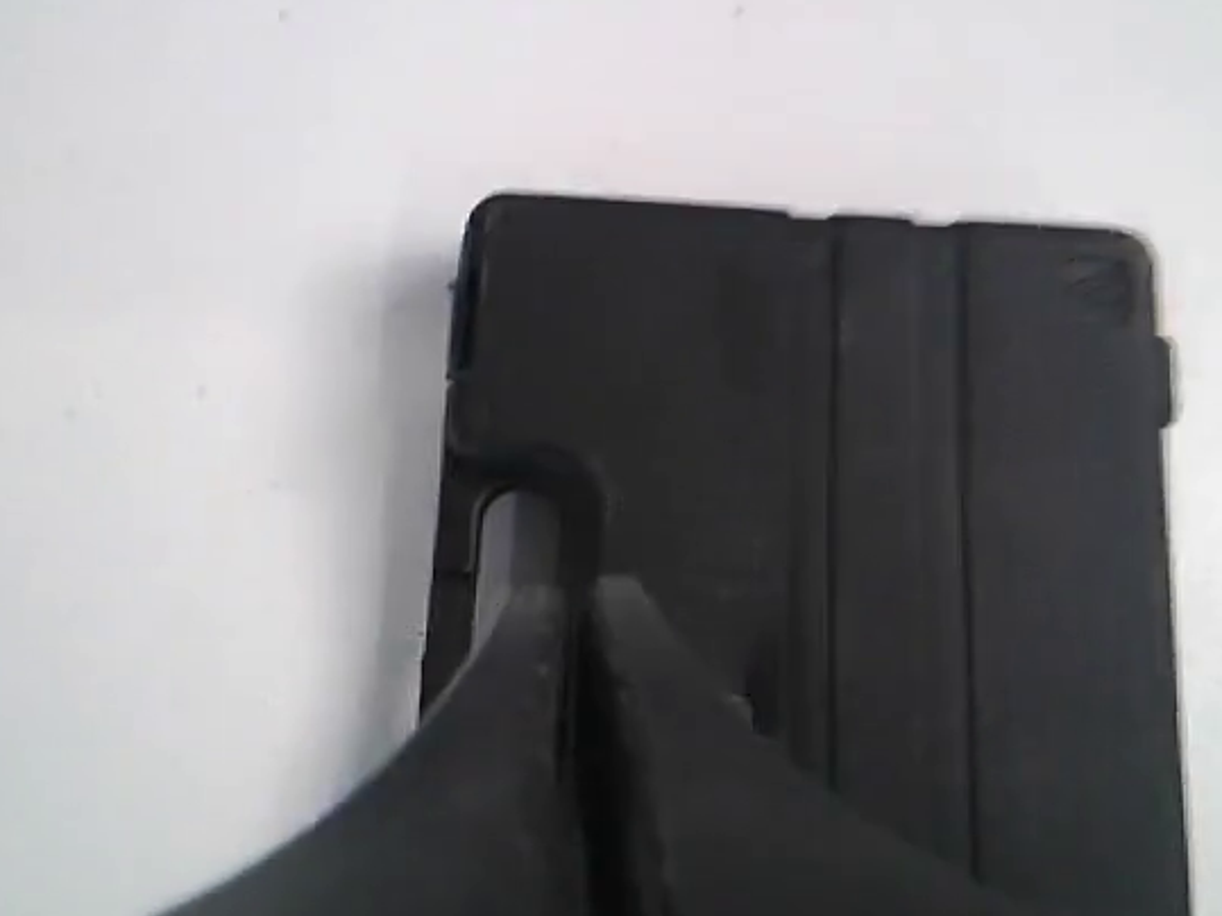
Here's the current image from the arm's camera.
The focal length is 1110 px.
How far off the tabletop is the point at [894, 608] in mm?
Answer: 61 millimeters
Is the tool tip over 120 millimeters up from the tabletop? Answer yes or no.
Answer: Yes
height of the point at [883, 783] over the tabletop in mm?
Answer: 64 millimeters
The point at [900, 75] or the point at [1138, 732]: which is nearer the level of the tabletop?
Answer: The point at [900, 75]
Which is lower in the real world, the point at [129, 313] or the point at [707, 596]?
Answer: The point at [129, 313]
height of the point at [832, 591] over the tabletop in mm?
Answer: 62 millimeters
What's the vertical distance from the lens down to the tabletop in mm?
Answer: 372 millimeters
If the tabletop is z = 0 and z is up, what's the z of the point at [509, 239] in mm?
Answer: 59 millimeters
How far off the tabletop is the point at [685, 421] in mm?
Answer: 60 millimeters
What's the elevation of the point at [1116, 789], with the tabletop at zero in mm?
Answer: 60 millimeters
